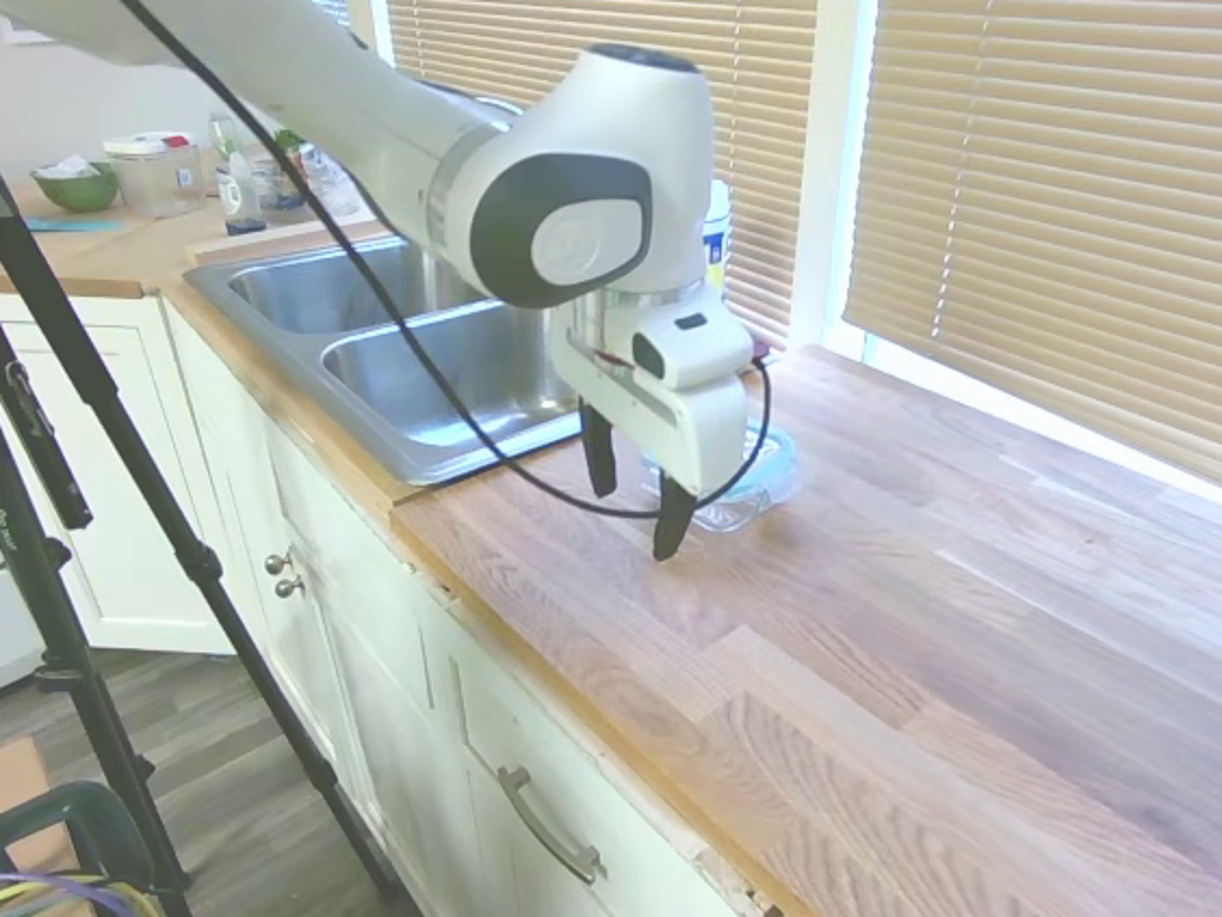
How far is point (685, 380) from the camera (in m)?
0.512
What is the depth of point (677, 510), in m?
0.617
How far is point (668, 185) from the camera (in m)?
0.488
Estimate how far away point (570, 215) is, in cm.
44.1
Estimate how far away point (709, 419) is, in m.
0.530
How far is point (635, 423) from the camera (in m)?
0.595
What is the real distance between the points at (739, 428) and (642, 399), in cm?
7.5
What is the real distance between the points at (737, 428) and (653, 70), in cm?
21.5
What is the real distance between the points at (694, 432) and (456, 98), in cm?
24.5
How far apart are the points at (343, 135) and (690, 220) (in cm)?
20.0
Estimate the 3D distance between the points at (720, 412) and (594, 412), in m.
0.157
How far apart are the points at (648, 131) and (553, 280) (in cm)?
9.9
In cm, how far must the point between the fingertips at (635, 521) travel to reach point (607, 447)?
6.3
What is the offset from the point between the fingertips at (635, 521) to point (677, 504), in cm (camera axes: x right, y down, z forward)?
3.1, -1.9, -7.4
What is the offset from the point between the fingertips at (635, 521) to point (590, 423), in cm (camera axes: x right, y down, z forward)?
-3.6, -7.8, -0.9
